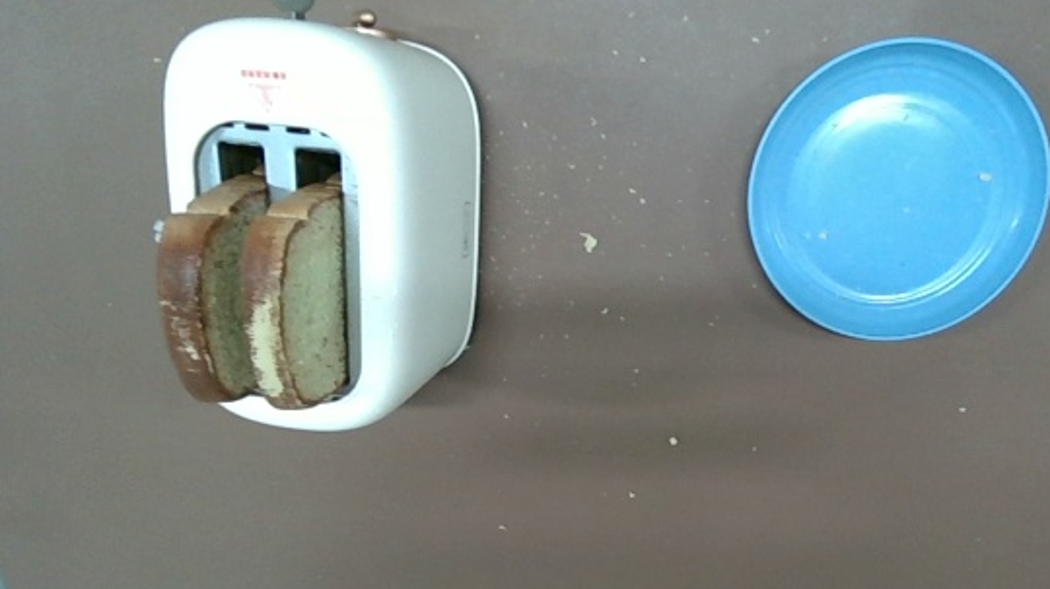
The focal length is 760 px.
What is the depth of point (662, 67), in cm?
51.0
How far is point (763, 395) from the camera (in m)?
0.58
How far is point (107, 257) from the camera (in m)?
0.58
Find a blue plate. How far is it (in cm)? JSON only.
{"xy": [905, 172], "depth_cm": 51.3}
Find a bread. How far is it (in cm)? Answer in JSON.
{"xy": [201, 240], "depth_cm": 34.4}
